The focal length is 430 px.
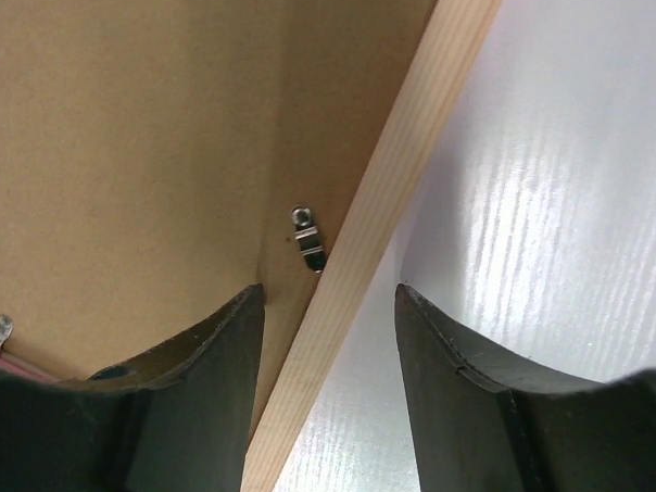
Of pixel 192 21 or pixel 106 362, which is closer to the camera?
pixel 192 21

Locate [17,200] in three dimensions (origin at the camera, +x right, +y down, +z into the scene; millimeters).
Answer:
(-122, -18, 167)

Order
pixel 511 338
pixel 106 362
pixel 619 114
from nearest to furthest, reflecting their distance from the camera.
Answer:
pixel 619 114
pixel 511 338
pixel 106 362

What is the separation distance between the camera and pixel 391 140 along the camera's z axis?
13.2 cm

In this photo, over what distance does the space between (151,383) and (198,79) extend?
10.8 cm

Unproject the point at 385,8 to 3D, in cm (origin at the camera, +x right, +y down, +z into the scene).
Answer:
(1.7, -7.1, 12.6)

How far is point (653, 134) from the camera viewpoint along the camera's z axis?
0.121 meters

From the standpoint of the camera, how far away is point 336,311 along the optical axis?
146 mm

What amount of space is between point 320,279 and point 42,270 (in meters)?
0.117

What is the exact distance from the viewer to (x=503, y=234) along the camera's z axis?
0.136 m

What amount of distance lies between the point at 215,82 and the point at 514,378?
0.409ft

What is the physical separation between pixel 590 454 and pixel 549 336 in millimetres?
111

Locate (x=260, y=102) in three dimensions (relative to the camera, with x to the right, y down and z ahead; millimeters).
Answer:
(-22, -47, 140)

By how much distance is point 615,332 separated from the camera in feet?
0.446

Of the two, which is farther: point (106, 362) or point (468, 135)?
point (106, 362)

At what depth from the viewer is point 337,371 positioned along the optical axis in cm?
15.9

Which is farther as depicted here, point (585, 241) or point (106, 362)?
point (106, 362)

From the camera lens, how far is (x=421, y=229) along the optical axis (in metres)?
0.141

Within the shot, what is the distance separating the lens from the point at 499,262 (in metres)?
0.139

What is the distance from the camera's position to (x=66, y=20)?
14.6 centimetres

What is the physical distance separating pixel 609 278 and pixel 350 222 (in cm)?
8.4

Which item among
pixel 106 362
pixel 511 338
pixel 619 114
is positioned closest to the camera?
pixel 619 114

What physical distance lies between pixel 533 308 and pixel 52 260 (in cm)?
18.2
